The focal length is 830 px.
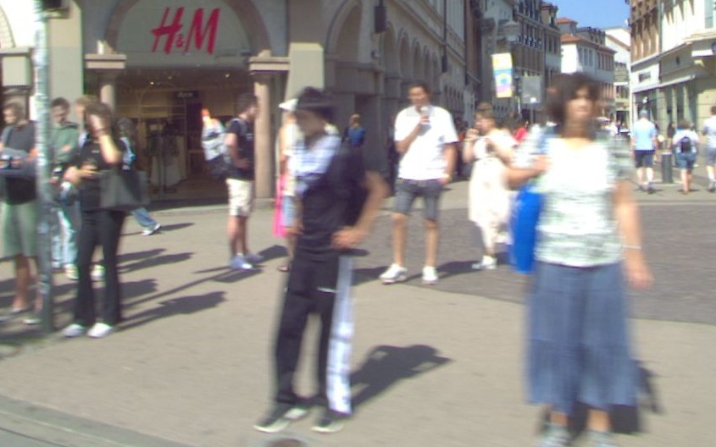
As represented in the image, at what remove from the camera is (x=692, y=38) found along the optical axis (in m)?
37.2

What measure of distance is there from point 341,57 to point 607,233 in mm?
14231

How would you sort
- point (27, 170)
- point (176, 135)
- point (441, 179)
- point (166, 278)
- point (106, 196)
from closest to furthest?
point (106, 196) < point (27, 170) < point (441, 179) < point (166, 278) < point (176, 135)

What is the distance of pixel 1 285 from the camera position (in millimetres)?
8301

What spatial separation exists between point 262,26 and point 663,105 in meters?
37.8

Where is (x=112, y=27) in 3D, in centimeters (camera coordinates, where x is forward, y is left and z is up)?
(1340, 401, 308)

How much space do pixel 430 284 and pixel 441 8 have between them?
990 inches

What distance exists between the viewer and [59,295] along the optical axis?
24.5 ft

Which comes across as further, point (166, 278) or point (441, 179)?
point (166, 278)

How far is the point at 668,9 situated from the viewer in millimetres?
44955

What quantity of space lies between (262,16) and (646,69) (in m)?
42.5

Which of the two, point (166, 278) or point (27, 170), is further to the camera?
point (166, 278)

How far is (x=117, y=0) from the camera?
1359 cm

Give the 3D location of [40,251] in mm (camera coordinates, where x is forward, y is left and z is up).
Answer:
(6733, 2543, -206)

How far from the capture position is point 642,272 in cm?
369

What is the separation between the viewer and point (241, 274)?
858 centimetres

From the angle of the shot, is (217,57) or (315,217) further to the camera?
(217,57)

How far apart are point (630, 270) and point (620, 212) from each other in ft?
0.96

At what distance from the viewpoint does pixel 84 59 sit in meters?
13.3

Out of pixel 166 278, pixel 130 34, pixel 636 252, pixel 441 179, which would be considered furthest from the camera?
pixel 130 34

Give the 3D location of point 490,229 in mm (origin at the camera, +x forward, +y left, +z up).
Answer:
(8795, -1395, -60)

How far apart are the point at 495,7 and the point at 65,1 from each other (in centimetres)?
6256

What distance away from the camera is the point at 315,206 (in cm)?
430
